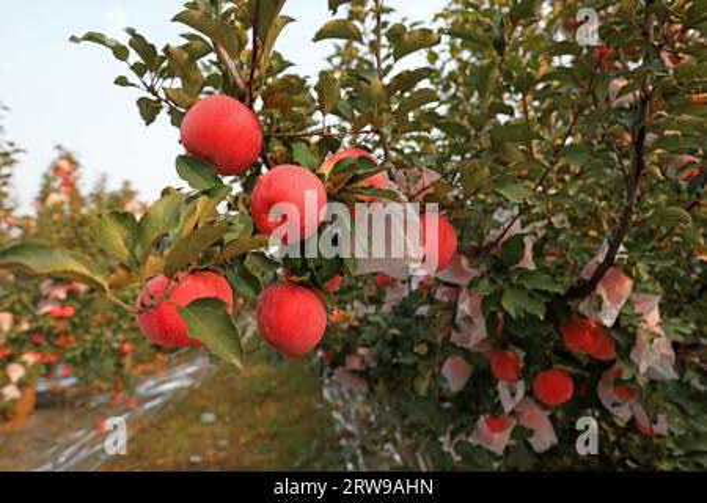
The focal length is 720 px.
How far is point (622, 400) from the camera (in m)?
1.15
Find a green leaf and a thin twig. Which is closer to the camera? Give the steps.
Green leaf: at (211, 29), depth ≈ 64.7 cm
Thin twig: at (549, 164), depth ≈ 88.1 cm
Compare the depths: 64.7 < 88.1
Closer to the camera: green leaf
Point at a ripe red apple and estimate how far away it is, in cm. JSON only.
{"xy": [178, 297], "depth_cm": 59.8}
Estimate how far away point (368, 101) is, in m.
0.80
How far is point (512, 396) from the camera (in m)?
1.19
